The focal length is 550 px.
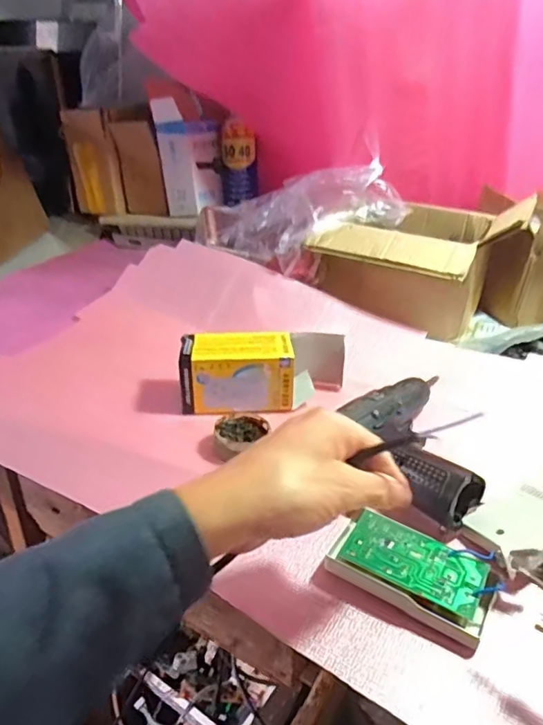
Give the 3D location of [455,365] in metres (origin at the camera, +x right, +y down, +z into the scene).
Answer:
(0.217, 0.004, 0.645)

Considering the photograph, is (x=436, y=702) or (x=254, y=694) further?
(x=254, y=694)

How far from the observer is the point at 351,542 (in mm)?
409

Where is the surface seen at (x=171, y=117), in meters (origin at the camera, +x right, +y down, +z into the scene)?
(-0.166, -0.407, 0.908)

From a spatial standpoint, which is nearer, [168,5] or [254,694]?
[168,5]

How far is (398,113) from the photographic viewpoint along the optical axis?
78.0cm

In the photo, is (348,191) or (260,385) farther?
(348,191)

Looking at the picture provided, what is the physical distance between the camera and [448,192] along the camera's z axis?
0.861 m

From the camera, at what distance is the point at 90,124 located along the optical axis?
3.165 ft

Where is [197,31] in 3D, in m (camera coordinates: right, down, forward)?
(-0.108, -0.480, 0.793)

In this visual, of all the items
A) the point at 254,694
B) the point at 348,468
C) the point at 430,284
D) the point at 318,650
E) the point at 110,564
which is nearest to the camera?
the point at 110,564

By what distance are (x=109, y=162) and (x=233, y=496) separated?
89.1 centimetres

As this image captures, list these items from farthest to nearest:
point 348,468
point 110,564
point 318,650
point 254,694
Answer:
point 254,694 → point 318,650 → point 348,468 → point 110,564

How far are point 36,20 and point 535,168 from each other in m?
1.510

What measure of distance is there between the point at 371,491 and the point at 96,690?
0.587ft

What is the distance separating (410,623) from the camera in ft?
1.252

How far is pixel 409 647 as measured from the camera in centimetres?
36.4

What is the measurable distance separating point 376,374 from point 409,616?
0.320 meters

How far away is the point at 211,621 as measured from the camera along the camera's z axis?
1.843 ft

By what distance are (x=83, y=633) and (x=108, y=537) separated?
0.143 feet

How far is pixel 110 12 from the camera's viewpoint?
109.5cm

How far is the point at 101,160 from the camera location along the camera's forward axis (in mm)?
1007

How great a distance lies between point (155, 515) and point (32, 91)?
111.8 cm
